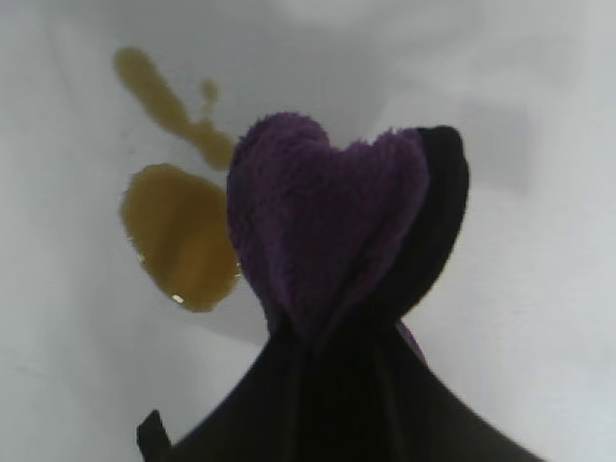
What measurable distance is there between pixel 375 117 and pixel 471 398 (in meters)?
0.103

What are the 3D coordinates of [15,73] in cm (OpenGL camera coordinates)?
(-10.4, 5.6, -19.9)

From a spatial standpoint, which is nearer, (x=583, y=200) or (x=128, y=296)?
(x=583, y=200)

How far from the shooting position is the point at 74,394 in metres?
0.239

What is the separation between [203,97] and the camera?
7.20 inches

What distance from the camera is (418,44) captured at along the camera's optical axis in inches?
6.31

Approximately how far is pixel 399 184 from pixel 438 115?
0.073m

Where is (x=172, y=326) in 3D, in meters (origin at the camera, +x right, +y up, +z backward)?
(-0.052, -0.037, -0.216)

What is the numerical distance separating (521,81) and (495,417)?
0.113m

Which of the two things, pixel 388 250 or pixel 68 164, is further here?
pixel 68 164

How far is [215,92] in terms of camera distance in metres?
0.181

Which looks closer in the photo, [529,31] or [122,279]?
[529,31]

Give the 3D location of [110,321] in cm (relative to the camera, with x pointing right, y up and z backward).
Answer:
(-7.8, -3.6, -22.3)

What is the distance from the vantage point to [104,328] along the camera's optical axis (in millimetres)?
225

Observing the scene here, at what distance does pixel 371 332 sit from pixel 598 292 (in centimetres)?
10.3

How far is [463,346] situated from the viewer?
7.30 inches

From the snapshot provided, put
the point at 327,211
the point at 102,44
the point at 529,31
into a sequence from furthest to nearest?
the point at 102,44
the point at 529,31
the point at 327,211

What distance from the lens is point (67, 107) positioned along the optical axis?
198mm

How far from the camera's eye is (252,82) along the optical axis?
17.7 centimetres

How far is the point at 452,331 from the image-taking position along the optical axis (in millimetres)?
185

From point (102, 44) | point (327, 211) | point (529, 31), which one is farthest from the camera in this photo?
point (102, 44)

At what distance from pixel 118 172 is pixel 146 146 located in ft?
0.051
